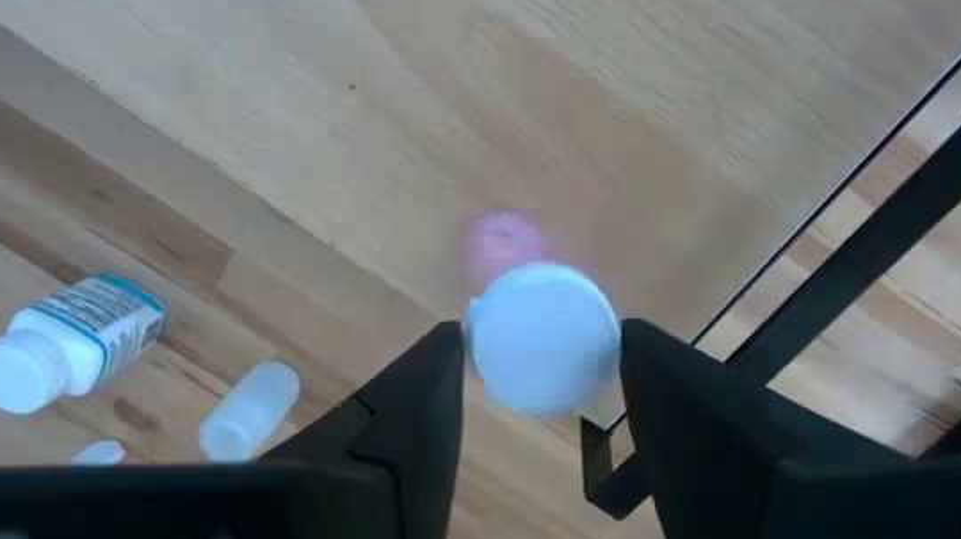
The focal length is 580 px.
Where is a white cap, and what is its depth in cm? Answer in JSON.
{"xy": [15, 365], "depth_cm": 27.7}
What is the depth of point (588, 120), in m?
0.148
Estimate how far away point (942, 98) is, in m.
0.272
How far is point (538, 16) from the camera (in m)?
0.141
